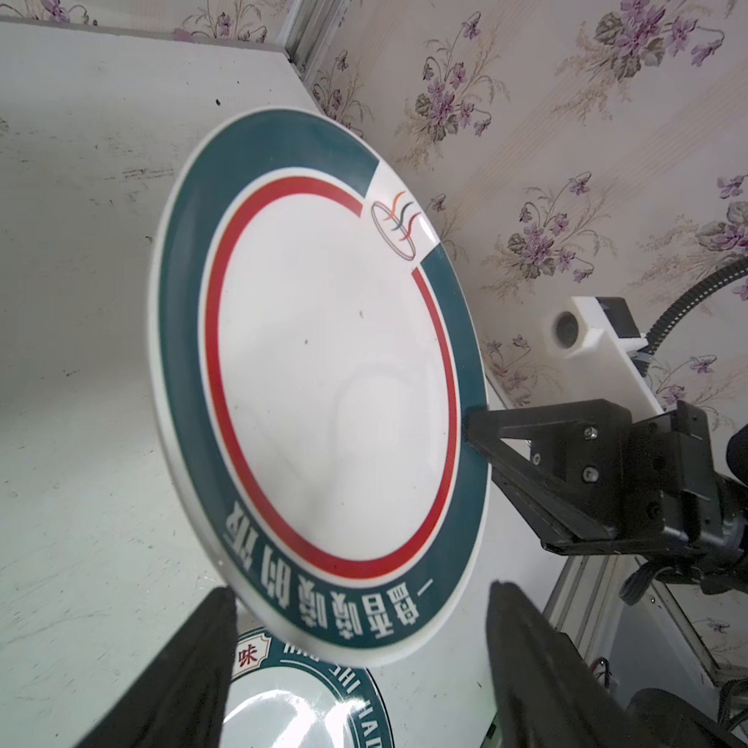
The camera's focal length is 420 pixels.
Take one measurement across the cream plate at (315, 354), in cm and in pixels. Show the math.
True span ≈ 16.0 cm
Edge pixels: (274, 109), (363, 665)
Apparent span = √((363 − 274)² + (665 − 109)²) = 563 px
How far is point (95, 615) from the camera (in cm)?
24.9
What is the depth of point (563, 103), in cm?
46.0
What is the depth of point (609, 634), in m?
0.49
